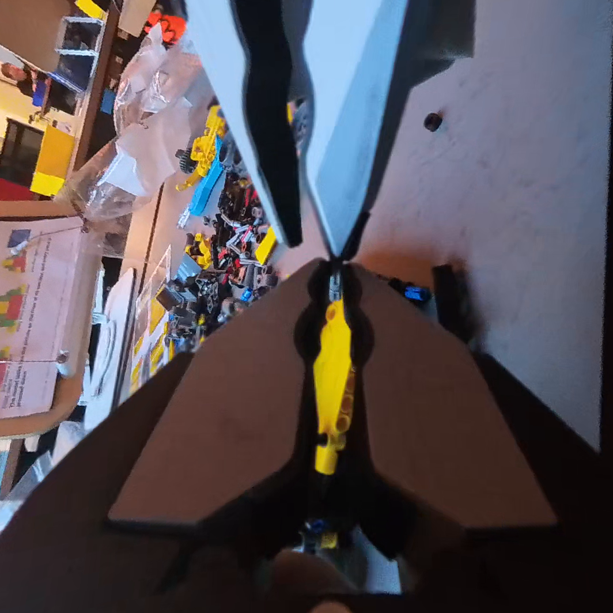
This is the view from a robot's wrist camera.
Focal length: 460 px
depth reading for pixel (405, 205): 218 millimeters
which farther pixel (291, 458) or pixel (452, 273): pixel (452, 273)
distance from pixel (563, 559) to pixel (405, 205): 179 millimeters
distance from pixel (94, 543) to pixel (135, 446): 16 millimeters
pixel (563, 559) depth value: 58 millimeters
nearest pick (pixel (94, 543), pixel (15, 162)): pixel (94, 543)
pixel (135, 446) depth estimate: 77 millimeters
